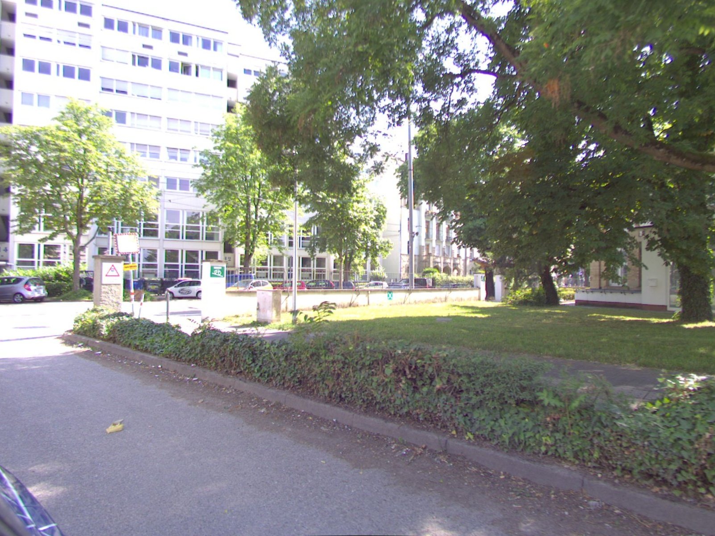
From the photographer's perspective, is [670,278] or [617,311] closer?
[617,311]

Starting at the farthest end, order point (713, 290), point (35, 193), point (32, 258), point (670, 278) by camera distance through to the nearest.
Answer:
point (32, 258), point (35, 193), point (670, 278), point (713, 290)

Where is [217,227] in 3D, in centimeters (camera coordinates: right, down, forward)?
(-1284, -361, 4110)

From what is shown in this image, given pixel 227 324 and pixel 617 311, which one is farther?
pixel 617 311

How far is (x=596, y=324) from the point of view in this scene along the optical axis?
12.7 metres

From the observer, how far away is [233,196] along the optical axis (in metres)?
35.6

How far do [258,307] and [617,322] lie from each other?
1058 cm

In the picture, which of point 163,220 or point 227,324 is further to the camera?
point 163,220

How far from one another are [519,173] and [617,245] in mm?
3023

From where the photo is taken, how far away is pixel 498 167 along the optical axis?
12.3 m

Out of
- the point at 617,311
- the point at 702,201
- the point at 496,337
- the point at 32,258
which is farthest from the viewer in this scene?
the point at 32,258

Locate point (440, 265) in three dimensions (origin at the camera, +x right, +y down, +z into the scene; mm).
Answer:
(13196, -297, 70208)

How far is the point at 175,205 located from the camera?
4285 cm

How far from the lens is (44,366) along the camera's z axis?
7.29m

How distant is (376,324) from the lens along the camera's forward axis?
12.6m

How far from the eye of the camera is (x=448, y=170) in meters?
12.2

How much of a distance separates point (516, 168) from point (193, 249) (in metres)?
37.4

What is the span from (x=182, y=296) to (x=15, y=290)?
10084mm

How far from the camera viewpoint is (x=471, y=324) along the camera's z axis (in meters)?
12.5

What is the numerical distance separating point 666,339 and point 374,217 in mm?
17284

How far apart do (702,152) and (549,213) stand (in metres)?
4.25

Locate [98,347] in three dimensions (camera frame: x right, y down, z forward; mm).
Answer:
(-4910, 1470, 8536)

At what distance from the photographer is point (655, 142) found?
21.7 feet
